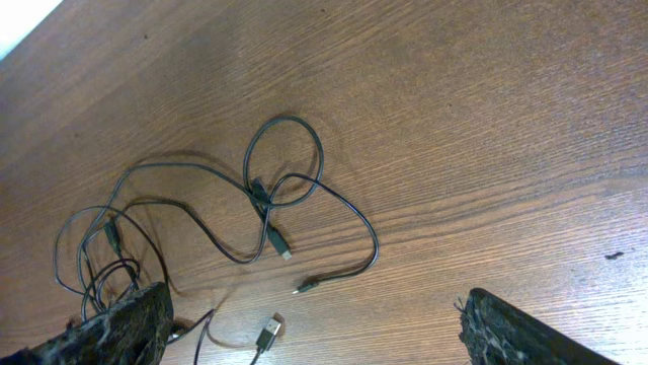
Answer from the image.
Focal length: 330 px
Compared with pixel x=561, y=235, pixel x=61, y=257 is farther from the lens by 24.1 cm.
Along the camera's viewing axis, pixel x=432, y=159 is 26.6 cm out.
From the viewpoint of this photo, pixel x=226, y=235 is 35.3 cm away.
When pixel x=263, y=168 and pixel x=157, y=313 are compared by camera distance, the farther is pixel x=263, y=168.
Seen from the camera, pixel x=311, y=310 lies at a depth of 31.8 cm.
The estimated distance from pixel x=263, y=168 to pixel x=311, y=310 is 14.6 cm.
